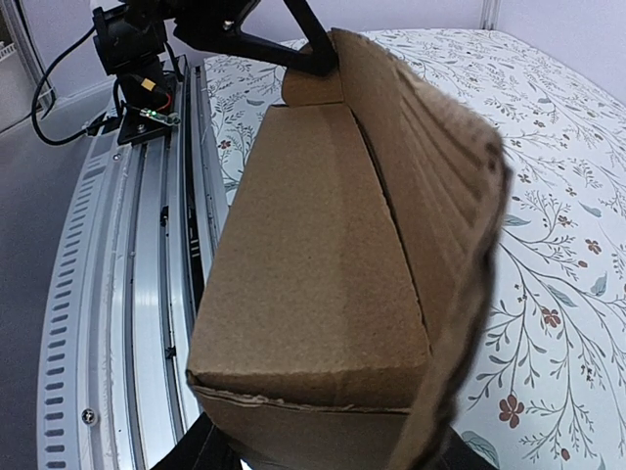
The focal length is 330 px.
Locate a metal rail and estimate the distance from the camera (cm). [117, 294], 21.3 cm
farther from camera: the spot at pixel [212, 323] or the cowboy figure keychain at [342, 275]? No cowboy figure keychain in view
